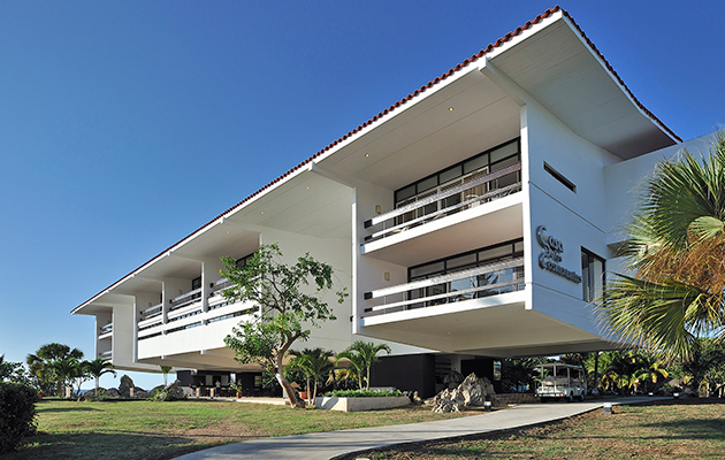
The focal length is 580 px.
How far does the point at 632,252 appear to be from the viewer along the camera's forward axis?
39.4 feet

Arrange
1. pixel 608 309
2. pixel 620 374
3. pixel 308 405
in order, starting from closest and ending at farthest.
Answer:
pixel 608 309 < pixel 308 405 < pixel 620 374

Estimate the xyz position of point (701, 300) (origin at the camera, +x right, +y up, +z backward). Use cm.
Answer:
(556, -116, -952)

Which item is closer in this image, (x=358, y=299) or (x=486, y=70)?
(x=486, y=70)

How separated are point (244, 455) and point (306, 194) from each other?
15.4 metres

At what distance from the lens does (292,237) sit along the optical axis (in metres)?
29.2

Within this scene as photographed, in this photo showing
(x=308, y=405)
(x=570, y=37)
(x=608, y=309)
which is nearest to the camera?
(x=608, y=309)

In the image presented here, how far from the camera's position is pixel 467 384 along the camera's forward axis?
21.2 meters

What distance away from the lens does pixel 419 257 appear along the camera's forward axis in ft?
76.3

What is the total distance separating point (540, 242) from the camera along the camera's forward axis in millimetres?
16797

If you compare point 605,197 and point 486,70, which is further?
point 605,197

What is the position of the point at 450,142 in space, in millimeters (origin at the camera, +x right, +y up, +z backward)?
(3100, 3100, -20406)

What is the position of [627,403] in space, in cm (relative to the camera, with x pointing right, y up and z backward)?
(926, -605, -2023)

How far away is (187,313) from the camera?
1414 inches

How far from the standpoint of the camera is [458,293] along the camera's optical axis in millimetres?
18812

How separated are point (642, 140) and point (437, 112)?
8339 mm

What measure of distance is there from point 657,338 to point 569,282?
28.1 feet

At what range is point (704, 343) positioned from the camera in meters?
12.0

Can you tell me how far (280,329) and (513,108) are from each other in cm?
1192

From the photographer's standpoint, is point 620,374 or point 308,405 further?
point 620,374

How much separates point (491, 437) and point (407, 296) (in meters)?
11.5

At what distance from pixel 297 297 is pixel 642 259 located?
50.3 feet

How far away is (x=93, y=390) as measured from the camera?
4241 cm
